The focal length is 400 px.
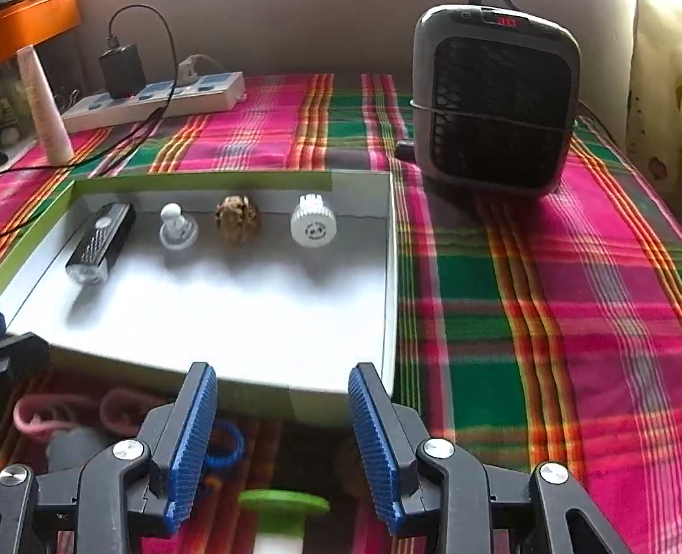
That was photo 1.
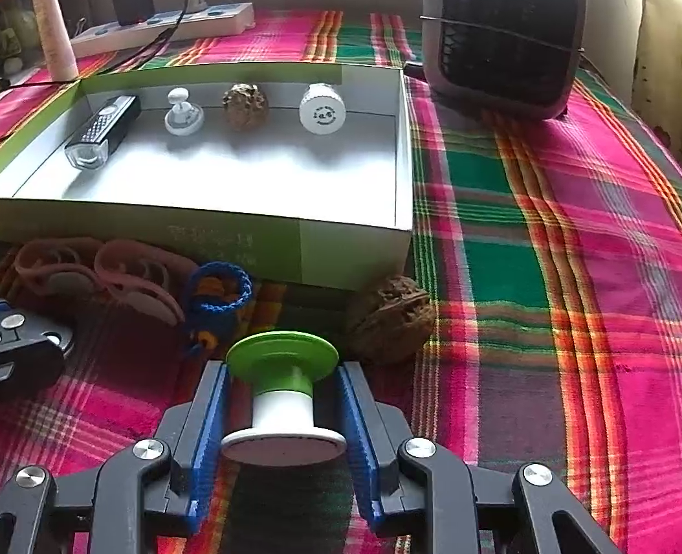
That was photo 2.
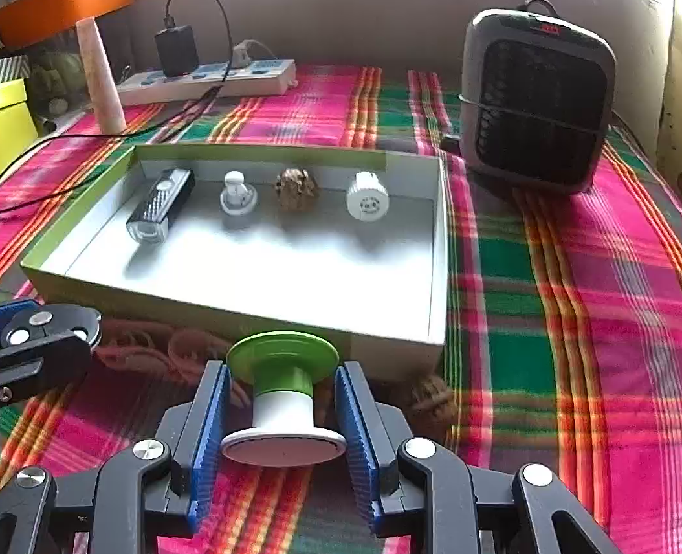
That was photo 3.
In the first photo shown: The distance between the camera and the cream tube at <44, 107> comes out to 30.4 centimetres.
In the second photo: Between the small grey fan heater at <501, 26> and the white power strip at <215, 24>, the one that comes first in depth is the small grey fan heater.
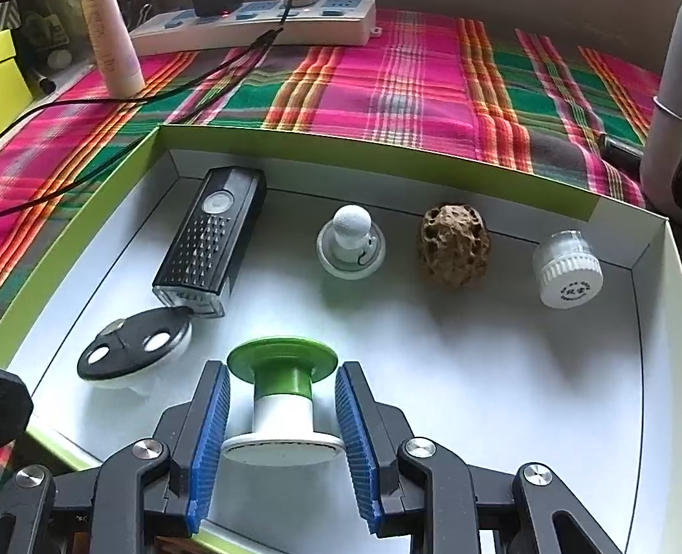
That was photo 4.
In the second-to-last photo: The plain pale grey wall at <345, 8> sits 50.5 centimetres from the camera.
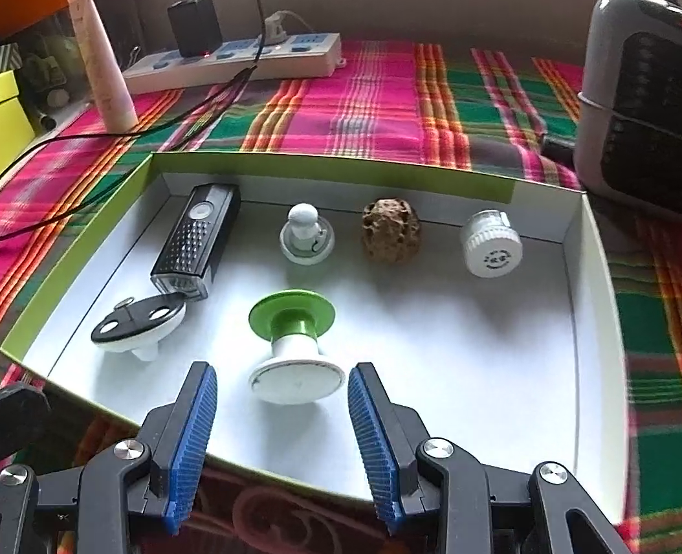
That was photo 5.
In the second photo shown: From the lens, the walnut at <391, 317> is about 12.5 centimetres away.
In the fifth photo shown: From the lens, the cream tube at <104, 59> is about 26.1 centimetres away.
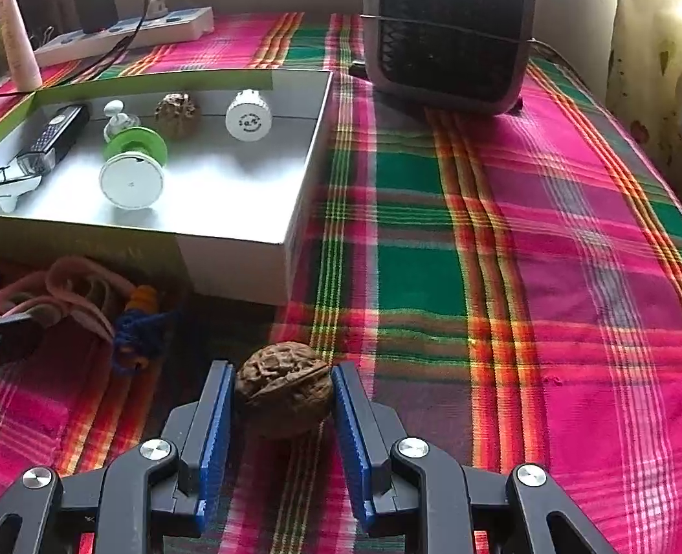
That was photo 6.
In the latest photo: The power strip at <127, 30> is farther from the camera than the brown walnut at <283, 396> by 24.9 centimetres.
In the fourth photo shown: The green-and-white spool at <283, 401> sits 10.1 centimetres from the camera.
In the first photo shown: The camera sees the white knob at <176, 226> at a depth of 22.9 centimetres.
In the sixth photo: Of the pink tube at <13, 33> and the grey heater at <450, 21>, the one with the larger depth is the pink tube.
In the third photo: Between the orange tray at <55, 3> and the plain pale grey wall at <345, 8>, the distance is 43.5 centimetres.
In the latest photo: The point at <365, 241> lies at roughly 17.7 centimetres from the camera.
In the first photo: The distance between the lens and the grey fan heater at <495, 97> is 22.4 centimetres.
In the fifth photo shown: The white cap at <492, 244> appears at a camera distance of 16.3 centimetres.
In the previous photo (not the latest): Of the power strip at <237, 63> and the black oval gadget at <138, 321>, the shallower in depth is the black oval gadget.
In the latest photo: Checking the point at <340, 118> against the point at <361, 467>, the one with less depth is the point at <361, 467>.
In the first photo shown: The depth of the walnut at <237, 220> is 22.7 centimetres.
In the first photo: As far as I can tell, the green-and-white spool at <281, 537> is 12.7 centimetres from the camera.
